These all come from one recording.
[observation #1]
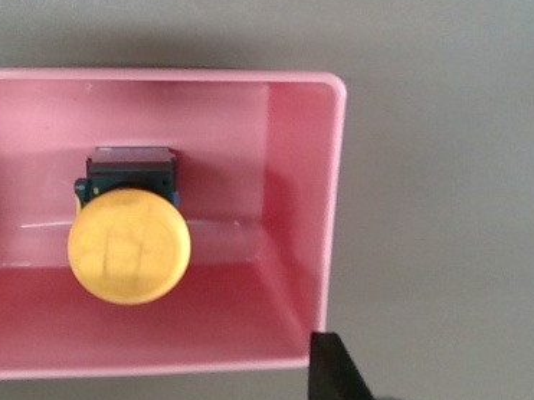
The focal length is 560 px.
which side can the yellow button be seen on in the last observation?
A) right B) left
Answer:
B
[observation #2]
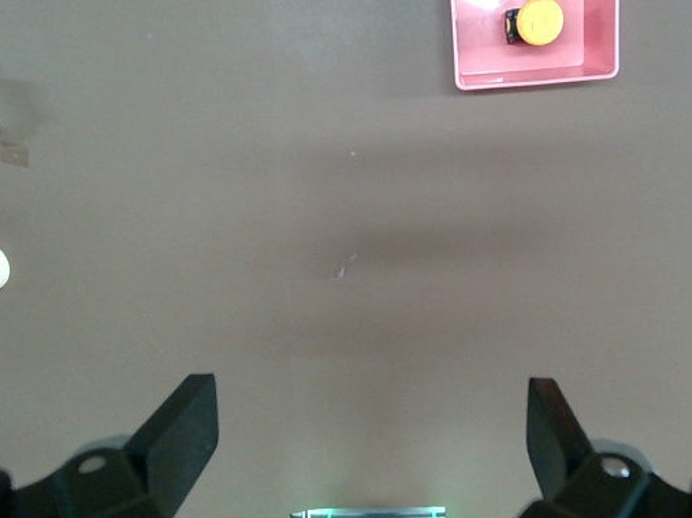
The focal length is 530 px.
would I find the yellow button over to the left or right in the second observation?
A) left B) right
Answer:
B
